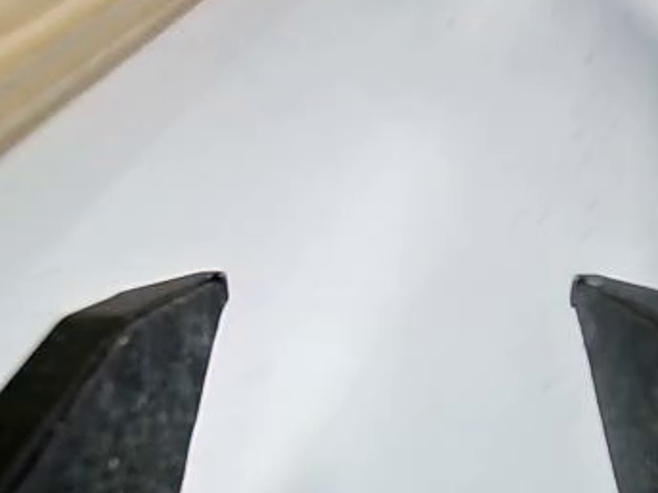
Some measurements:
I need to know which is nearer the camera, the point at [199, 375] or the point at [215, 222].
point at [199, 375]
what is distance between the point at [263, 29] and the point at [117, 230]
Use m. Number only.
0.105
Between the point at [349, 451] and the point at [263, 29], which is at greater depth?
point at [263, 29]
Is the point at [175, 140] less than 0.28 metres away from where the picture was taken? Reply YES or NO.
YES
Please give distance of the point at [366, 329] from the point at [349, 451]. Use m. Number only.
0.036
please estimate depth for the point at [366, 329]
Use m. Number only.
0.174
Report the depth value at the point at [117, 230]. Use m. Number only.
0.164
